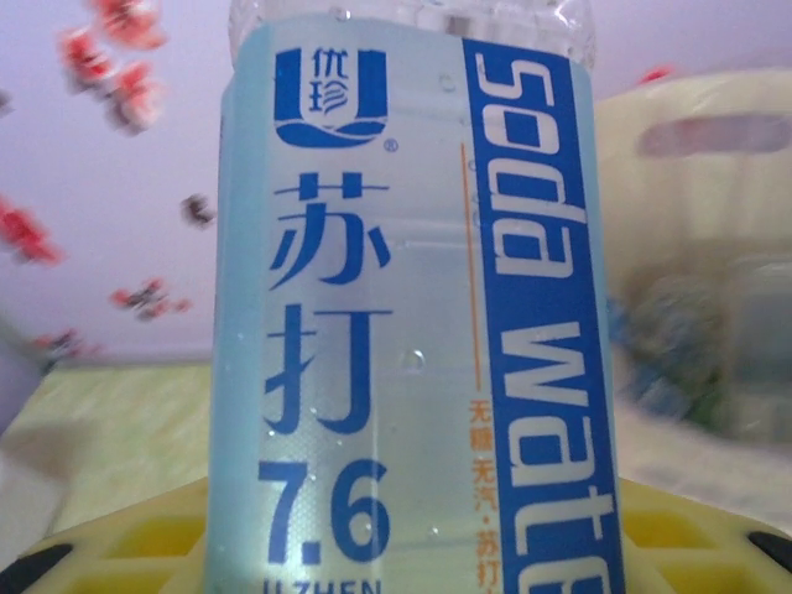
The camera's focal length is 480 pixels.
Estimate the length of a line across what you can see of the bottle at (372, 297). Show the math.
Physical span ≈ 5.5 cm
Endpoints: (217, 297), (604, 297)
Span in pixels = 604 - 217 = 387 px
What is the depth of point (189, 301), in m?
0.653
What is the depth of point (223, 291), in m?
0.066
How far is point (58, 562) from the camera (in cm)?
6.0
